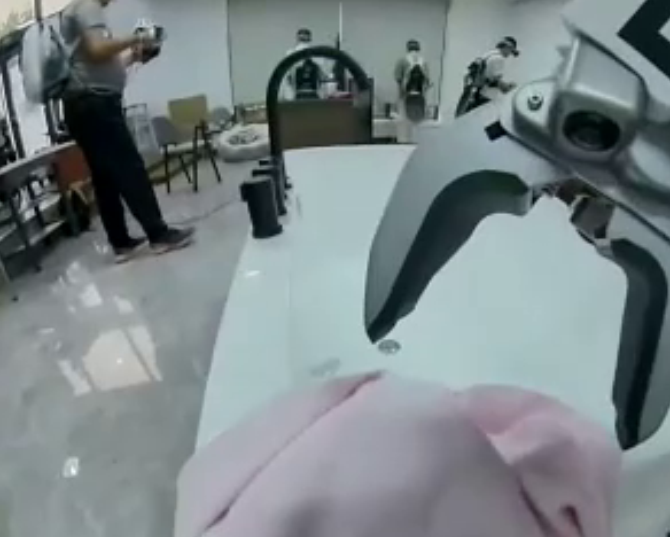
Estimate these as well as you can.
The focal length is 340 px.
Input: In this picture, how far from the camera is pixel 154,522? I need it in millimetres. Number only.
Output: 713
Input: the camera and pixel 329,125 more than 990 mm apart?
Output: Yes
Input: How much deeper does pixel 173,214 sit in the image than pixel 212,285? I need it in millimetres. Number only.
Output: 1341
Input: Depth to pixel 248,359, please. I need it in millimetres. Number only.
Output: 319
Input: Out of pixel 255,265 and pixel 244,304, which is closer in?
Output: pixel 244,304
